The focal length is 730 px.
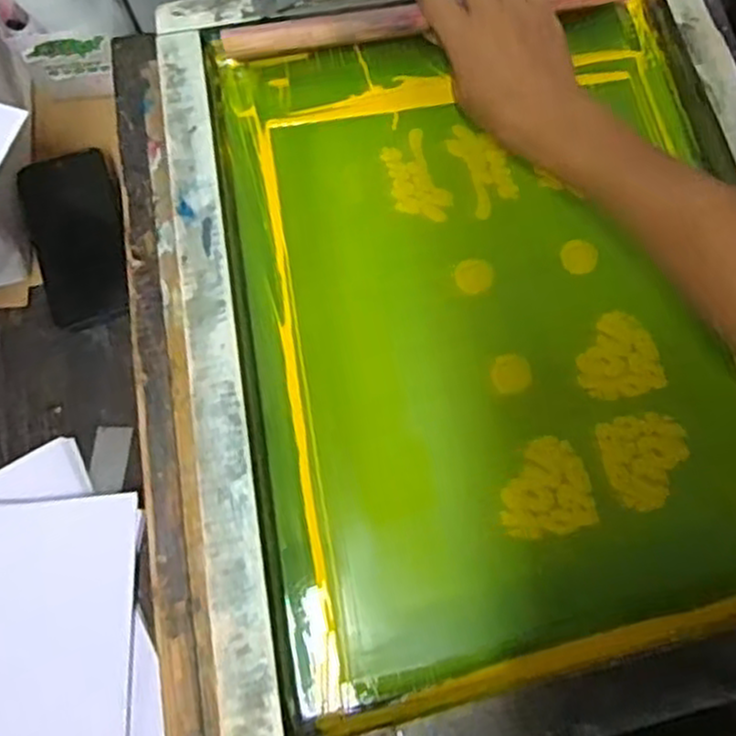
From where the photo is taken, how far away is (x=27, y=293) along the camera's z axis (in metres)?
0.695

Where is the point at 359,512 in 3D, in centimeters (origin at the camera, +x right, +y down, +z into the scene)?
(-0.3, 8.3, 46.5)

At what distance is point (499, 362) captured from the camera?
1.568ft

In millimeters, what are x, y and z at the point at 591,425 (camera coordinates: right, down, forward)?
(144, 35, 467)

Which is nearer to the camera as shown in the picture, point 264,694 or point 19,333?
point 264,694

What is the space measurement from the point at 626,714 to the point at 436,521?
0.139 meters

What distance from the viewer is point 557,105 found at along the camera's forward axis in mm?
419

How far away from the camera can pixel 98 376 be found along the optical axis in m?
0.679

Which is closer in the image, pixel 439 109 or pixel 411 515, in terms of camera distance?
pixel 411 515

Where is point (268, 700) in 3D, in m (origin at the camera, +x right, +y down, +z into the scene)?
(-0.047, 0.160, 0.406)

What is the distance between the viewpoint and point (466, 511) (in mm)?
463

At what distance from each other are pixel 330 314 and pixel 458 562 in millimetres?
172

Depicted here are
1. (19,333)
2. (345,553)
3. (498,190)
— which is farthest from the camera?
(19,333)

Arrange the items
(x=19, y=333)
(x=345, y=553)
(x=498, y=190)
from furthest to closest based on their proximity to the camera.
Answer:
1. (x=19, y=333)
2. (x=498, y=190)
3. (x=345, y=553)

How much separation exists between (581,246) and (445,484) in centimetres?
18.5

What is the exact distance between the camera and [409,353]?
1.572 ft

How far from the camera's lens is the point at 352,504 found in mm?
466

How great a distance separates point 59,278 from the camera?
804 mm

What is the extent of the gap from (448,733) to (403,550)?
0.317 ft

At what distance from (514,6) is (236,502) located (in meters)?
0.342

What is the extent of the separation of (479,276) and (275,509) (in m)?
0.196

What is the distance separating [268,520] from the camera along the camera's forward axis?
464 mm
